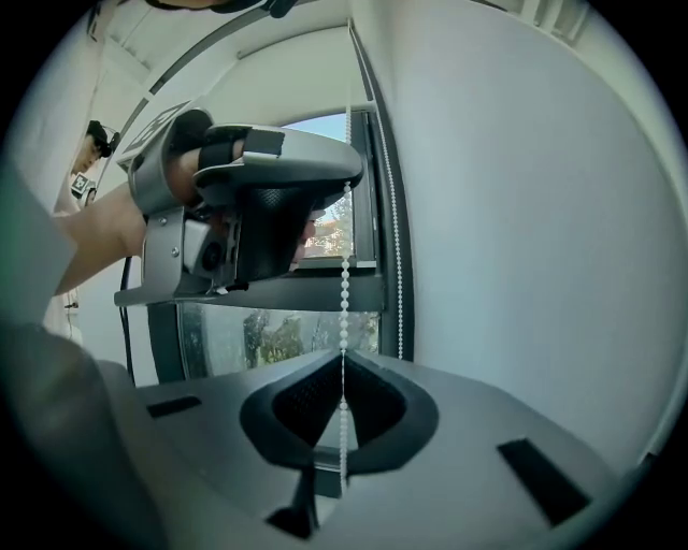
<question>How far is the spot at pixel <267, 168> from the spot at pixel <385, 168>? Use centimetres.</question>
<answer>20.9 centimetres</answer>
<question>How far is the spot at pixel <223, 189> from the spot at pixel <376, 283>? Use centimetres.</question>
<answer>24.2 centimetres</answer>
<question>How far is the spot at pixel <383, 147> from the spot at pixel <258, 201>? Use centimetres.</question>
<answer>24.4 centimetres</answer>
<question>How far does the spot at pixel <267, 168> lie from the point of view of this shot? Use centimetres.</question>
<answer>9.2 centimetres</answer>
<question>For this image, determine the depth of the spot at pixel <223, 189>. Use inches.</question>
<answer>3.8 inches</answer>
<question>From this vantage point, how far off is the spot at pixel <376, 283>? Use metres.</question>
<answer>0.273 metres</answer>
